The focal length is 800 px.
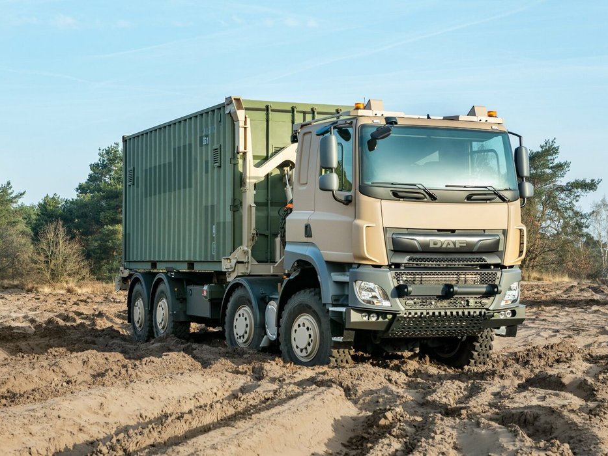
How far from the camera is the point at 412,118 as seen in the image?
956 centimetres

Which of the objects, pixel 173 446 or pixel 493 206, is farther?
pixel 493 206

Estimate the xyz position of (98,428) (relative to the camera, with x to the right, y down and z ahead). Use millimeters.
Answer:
(-1673, 1628, 6442)

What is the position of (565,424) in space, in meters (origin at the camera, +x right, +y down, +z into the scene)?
(2.14, 1.61, 6.57)

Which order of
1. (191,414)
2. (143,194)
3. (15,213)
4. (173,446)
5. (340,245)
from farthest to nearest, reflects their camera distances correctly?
(15,213), (143,194), (340,245), (191,414), (173,446)

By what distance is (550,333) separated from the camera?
615 inches

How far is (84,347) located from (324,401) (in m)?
7.68

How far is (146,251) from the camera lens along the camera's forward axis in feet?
51.2

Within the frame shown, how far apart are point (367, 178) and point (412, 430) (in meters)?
3.44

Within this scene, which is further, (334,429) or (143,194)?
(143,194)

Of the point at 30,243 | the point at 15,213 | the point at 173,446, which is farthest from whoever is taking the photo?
the point at 15,213

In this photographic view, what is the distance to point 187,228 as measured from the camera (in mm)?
13675

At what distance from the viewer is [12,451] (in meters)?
5.66

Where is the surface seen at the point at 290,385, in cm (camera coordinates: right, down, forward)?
(-14, 162, 818)

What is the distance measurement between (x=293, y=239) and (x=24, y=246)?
38941mm

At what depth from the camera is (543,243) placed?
47.4m

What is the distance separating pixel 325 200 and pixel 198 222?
4121mm

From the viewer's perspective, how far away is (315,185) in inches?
389

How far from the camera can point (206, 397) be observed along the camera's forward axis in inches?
305

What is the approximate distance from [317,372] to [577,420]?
3.23 metres

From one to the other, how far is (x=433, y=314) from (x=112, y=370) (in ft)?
12.5

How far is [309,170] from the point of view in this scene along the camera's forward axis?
33.0 ft

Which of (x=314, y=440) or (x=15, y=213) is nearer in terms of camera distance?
(x=314, y=440)
